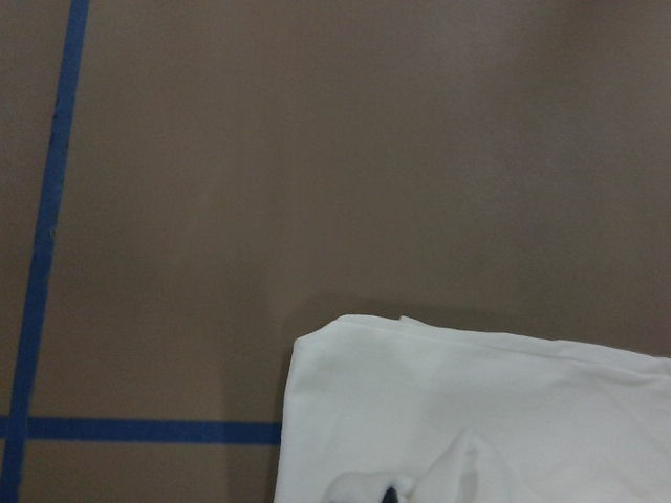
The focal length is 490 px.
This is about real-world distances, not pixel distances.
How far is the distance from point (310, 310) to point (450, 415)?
83mm

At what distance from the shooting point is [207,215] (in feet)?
0.825

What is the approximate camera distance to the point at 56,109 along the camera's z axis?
0.257 m

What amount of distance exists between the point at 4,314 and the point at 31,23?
0.524 ft

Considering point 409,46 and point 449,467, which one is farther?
point 409,46

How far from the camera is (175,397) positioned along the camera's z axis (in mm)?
232

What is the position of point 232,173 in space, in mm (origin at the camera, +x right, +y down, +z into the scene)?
(-55, -43, 257)

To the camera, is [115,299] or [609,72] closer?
[115,299]

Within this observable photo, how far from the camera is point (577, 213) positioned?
0.269 meters

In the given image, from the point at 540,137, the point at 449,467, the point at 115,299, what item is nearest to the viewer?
the point at 449,467

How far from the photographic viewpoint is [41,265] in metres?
0.240

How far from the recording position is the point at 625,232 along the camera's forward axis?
0.882ft

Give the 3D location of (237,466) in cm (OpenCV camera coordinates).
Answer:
(-4.6, 9.9, 22.8)

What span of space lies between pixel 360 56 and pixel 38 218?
192mm

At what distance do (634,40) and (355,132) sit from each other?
0.185 m

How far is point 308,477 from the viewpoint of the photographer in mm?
220

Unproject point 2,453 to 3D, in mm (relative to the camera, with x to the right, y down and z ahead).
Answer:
(-152, 91, 221)

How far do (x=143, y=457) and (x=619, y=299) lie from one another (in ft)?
0.830

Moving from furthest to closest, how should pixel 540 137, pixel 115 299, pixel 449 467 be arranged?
pixel 540 137 > pixel 115 299 > pixel 449 467

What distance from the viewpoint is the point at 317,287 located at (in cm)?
24.8

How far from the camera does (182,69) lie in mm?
267

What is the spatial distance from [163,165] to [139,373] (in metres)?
0.106
